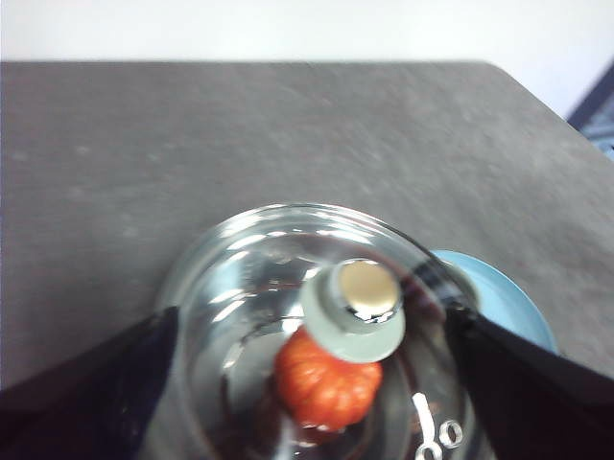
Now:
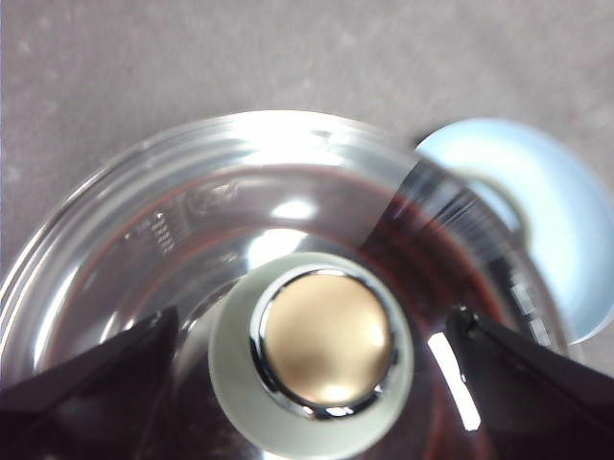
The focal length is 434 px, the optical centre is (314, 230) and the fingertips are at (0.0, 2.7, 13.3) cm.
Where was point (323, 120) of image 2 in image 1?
[361, 215]
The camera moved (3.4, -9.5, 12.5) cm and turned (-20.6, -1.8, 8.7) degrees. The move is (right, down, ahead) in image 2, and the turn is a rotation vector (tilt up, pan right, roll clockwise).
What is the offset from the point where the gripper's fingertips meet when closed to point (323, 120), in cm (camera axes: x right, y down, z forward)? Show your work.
Same point in image 1: (361, 215)
Lens distortion: small
Without the rotation = (361, 215) rotated by (20.6, 1.8, -8.7) degrees = (364, 41)
Shift in y = 41 - 120 = -79 px
Pixels from centre = 41 - 230 = -189 px
Depth = (focal length * move down - pixels from centre * move ahead) / shift = (434 * (-9.5) - (-189) * 12.5) / (-79) = (-4123 - (-2362.5)) / (-79) = -1760.5 / (-79) = 22.3 cm
Right of the camera = (x - centre x) * depth / focal length = (323 - 314) * 22.3 / 434 = 0.5 cm
Down from the camera = (y - centre y) * depth / focal length = (120 - 230) * 22.3 / 434 = -5.7 cm
From the fingertips = (right, down, depth) - fingertips = (0.5, -5.7, 22.3) - (0.0, 2.7, 13.3) = (0.5, -8.4, 9.0) cm
Between the fingers? no
